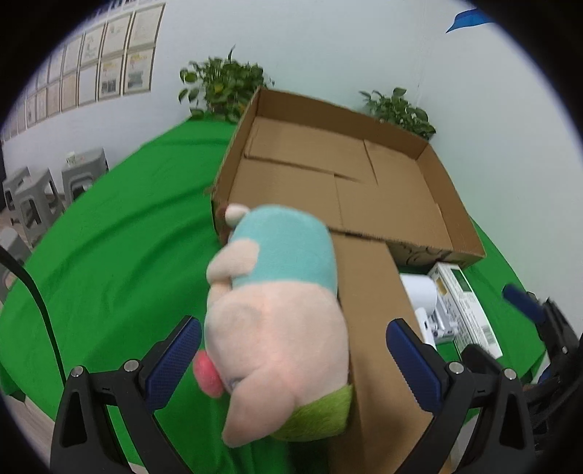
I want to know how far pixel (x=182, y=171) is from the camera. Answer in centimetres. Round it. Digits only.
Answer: 42
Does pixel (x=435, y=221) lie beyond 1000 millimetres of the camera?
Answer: no
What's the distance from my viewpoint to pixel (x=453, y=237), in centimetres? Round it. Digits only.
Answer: 39
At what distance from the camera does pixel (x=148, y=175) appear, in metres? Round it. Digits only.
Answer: 0.39
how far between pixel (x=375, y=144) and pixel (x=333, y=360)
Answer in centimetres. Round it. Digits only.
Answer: 53
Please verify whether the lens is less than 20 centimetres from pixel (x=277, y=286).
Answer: yes
